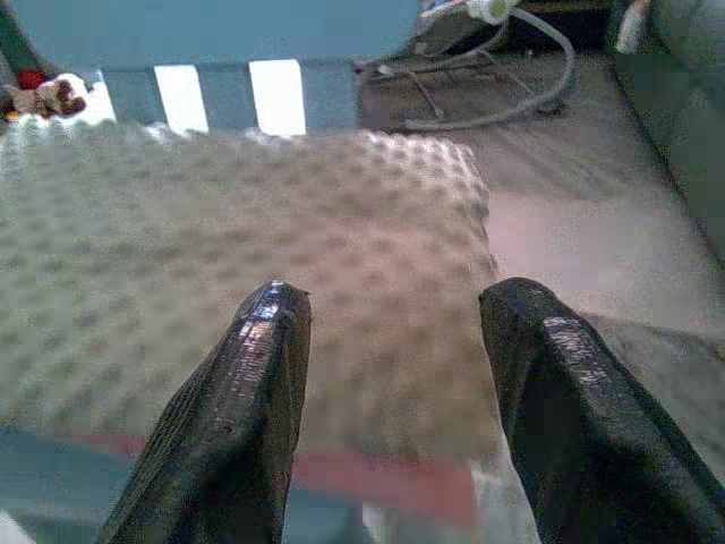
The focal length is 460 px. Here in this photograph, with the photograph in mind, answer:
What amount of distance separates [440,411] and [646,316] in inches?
28.10

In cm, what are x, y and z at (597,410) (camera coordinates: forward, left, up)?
(6.1, -3.0, -1.9)

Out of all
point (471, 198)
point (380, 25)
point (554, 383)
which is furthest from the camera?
point (380, 25)

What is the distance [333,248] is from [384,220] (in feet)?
0.12

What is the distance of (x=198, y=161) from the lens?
1.094ft

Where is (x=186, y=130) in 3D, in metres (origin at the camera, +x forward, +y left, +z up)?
(0.373, 0.145, 0.108)

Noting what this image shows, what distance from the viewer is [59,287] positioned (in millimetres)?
255

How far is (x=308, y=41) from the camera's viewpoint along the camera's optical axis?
36.7 cm

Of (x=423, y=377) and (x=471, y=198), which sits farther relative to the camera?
(x=471, y=198)

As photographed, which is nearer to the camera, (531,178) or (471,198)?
(471,198)

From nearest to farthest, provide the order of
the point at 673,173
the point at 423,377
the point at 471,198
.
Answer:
the point at 423,377 < the point at 471,198 < the point at 673,173

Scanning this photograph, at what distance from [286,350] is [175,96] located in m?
0.42

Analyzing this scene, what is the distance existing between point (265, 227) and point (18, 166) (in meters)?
0.21

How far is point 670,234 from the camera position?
34.80 inches

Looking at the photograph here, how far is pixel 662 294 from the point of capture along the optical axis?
797mm

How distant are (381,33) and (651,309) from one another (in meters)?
0.68

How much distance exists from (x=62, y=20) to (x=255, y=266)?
1.032ft

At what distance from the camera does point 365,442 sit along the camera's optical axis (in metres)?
0.20

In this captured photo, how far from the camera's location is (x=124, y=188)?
0.31 m

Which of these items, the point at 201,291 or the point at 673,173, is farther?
the point at 673,173

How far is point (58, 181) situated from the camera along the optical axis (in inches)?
12.62

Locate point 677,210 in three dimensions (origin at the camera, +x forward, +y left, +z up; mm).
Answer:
(917, -612, 106)

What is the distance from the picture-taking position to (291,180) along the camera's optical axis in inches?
12.20
